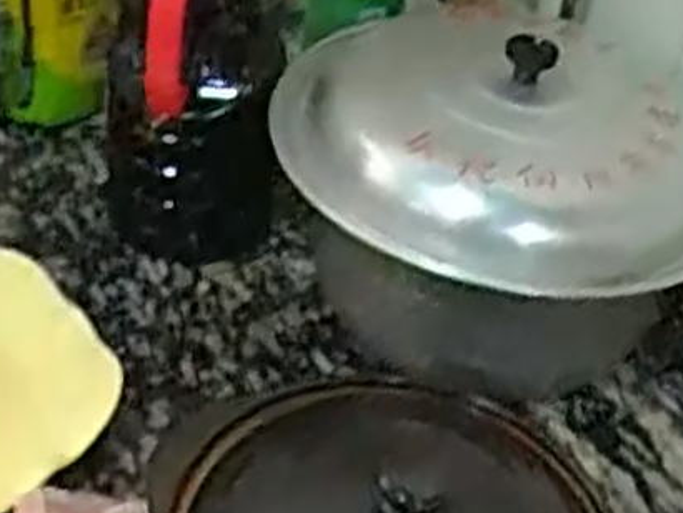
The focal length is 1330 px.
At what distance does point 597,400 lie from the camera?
77.9cm

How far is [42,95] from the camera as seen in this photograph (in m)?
0.926

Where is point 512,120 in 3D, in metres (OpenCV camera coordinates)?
(0.091, -0.072, 0.701)

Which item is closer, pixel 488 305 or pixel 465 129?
pixel 465 129

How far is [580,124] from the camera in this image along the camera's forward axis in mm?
705

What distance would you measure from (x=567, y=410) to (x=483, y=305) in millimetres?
77

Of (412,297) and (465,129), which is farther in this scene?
(412,297)

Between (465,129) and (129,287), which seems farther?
(129,287)

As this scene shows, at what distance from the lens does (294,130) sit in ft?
2.582

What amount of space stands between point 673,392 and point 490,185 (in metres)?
0.199

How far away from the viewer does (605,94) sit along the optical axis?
0.733m

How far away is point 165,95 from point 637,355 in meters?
0.325

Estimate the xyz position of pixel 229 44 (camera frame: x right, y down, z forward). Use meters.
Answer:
(-0.066, -0.124, 0.770)

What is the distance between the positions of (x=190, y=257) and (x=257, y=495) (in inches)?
10.78

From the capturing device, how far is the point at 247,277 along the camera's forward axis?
0.842 meters

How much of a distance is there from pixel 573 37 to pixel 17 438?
0.394 metres

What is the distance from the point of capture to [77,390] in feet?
2.281

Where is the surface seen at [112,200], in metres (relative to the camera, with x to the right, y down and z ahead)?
(-0.148, -0.036, 0.858)

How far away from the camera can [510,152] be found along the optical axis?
69.3 centimetres

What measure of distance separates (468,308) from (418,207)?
97 mm

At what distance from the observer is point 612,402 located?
30.72 inches
